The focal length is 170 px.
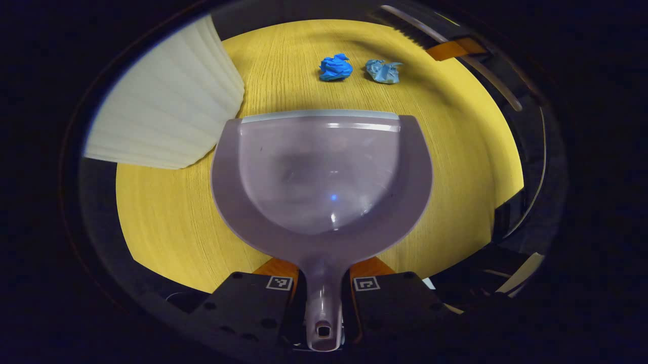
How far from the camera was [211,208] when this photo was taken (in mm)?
177

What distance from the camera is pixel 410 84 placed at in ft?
0.653

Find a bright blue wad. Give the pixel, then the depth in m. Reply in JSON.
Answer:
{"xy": [335, 67], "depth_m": 0.161}

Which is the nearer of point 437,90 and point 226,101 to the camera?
point 226,101

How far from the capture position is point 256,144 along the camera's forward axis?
0.508 feet

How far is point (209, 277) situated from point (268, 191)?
0.676 ft

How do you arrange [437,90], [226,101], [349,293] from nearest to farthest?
[349,293]
[226,101]
[437,90]

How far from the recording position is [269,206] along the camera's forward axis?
15.0 cm

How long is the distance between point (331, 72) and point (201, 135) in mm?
188

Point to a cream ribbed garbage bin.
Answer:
[167, 116]

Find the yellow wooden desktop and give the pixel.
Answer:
(167, 217)

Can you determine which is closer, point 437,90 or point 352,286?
point 352,286

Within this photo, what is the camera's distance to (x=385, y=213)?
0.138m

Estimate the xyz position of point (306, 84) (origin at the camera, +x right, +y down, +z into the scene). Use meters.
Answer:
(-0.025, -0.168, 0.195)

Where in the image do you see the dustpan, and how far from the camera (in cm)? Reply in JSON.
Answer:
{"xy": [324, 177], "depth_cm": 15.6}

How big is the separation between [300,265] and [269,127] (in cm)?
14.7

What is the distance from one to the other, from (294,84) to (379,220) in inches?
9.16

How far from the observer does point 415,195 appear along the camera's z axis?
12.4 centimetres

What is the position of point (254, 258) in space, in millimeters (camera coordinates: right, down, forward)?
(-87, 107, 173)

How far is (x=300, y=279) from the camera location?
0.084 metres

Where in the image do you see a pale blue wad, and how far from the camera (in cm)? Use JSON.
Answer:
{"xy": [383, 71], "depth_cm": 17.4}

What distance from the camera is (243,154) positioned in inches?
6.08
